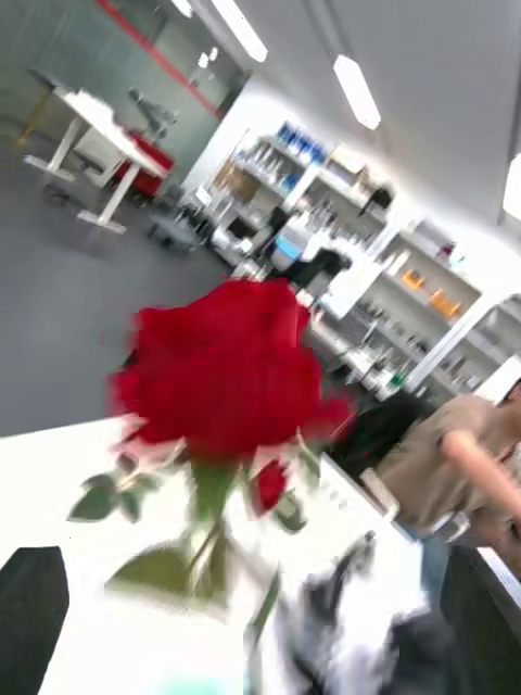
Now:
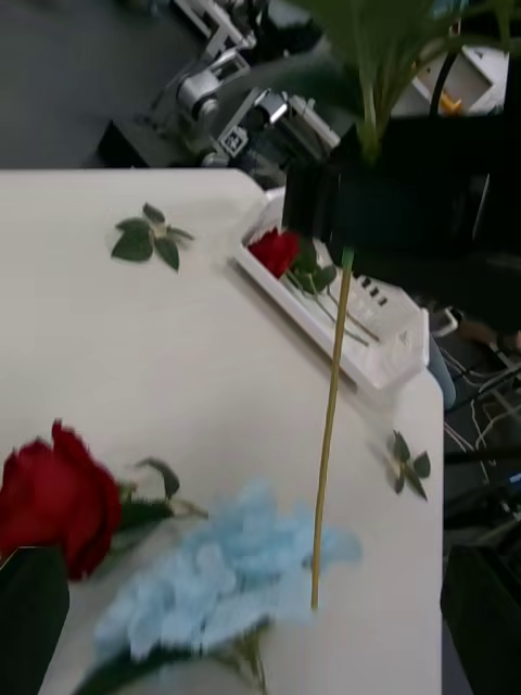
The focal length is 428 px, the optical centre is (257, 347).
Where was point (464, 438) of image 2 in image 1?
out of view
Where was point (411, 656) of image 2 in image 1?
out of view
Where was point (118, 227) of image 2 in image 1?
[84, 484]
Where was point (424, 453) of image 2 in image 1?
out of view
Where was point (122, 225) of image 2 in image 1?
[88, 482]
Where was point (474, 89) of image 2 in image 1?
[468, 296]
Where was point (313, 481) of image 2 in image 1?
out of view
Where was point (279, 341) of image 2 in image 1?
[243, 599]
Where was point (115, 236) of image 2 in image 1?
[78, 494]
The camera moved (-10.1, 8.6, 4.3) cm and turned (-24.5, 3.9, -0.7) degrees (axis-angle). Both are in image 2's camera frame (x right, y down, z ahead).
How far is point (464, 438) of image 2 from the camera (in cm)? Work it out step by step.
In image 1: out of view, so can't triangulate
Estimated depth ~ 322.9 cm
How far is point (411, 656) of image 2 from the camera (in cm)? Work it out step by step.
In image 1: out of view, so can't triangulate
Estimated depth ~ 43.3 cm
